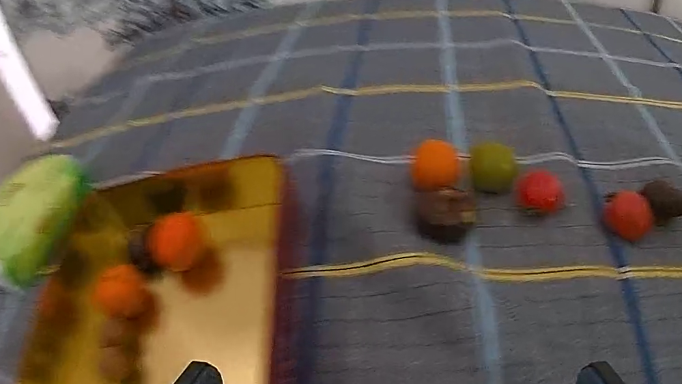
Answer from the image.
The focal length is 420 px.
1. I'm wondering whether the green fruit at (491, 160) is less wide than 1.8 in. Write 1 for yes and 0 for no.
1
